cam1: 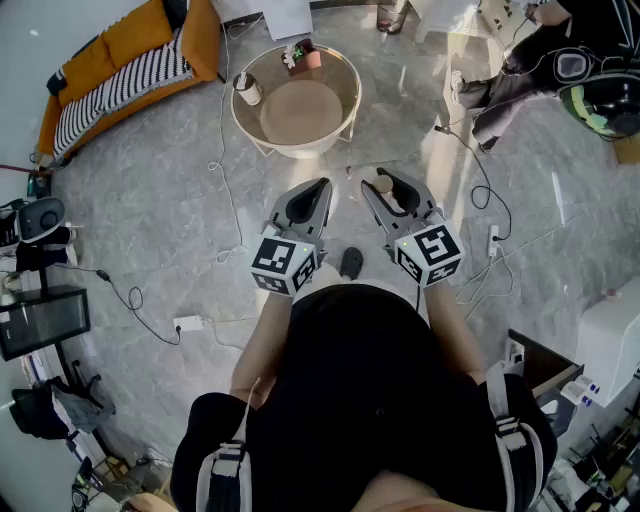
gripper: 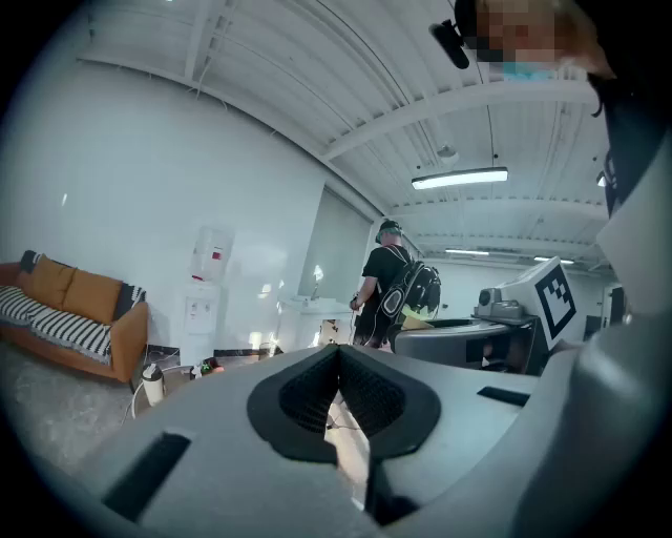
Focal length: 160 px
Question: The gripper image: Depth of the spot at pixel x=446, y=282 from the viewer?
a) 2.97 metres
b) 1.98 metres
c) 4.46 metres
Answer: c

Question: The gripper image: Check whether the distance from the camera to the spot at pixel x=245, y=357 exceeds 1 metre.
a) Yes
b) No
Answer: a

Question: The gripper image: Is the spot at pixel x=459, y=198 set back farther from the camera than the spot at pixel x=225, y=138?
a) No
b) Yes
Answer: b

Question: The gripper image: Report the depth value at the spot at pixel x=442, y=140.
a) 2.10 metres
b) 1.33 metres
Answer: b

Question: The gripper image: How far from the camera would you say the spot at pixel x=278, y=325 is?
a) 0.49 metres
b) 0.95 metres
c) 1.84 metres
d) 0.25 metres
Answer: c

